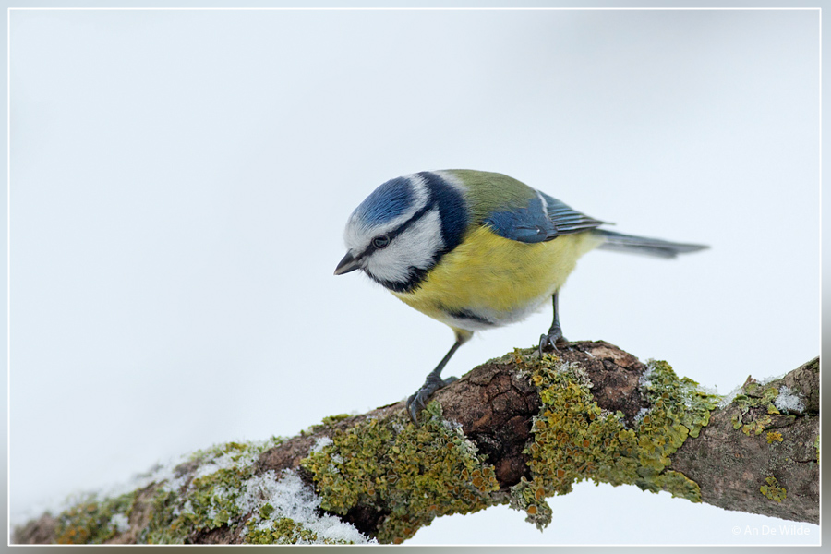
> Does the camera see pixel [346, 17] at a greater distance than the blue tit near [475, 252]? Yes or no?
yes
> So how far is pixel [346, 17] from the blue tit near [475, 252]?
10.1cm
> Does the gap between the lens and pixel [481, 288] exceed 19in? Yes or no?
no
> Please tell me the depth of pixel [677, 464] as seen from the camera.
20.9cm
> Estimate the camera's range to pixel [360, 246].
22.0cm
